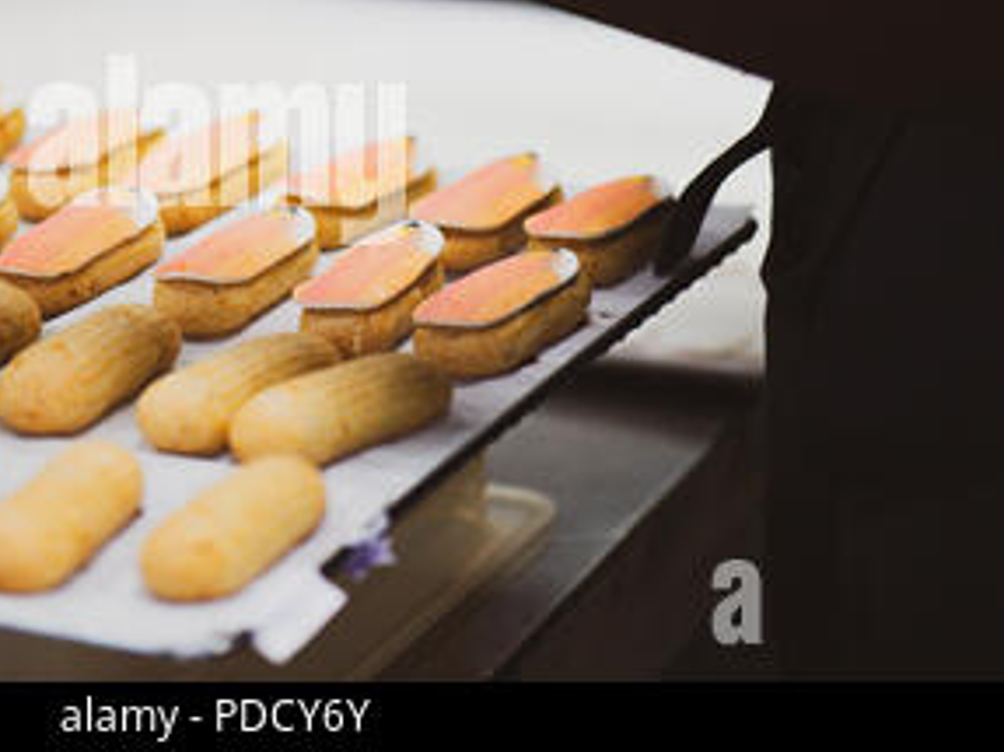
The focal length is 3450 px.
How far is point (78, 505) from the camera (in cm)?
95.4
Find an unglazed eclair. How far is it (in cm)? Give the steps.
Pixel: (341, 410)
Edges: (229, 438), (449, 382)
Size in pixels = sqrt((449 - 229)^2 + (438 - 382)^2) = 227 px
Actual size ≈ 6.6 cm
Depth = focal length * actual size / size in pixels = 3450 * 6.6 / 227 = 100.3 cm
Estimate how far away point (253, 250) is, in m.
1.13
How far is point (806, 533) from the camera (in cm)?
105.0
